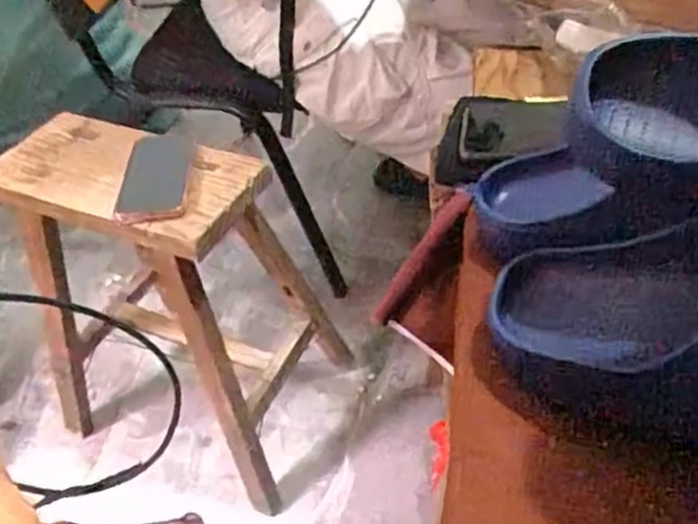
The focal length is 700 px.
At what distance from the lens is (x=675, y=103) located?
372mm

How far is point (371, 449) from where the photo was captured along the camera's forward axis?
1.169 meters

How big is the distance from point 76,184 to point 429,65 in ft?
1.706

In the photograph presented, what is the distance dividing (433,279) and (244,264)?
1010 mm

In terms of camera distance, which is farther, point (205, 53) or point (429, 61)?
point (205, 53)

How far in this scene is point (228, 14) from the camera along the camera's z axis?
3.881 feet

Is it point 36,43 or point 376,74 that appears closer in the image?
point 376,74

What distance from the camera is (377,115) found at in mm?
1080

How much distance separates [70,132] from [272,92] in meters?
0.335

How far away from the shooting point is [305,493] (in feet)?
3.679

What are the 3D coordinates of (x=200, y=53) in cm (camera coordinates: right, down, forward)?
(-27.9, -39.3, 130.9)

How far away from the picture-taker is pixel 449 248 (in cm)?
58.9

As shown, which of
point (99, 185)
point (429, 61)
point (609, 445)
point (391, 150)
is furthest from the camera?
point (391, 150)

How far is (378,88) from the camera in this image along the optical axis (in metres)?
1.064

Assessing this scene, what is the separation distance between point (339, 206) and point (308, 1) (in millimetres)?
708

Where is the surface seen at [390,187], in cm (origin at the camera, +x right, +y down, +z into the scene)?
(10.4, -18.7, 174.3)

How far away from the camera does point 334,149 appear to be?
5.909ft

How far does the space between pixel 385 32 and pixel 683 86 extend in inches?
29.98

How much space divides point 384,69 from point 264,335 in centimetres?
57.5

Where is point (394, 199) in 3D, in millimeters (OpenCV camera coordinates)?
(114, -156, 1740)

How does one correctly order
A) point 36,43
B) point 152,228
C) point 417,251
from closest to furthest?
1. point 417,251
2. point 152,228
3. point 36,43

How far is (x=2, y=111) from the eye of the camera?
70.96 inches

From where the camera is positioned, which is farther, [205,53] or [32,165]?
[205,53]
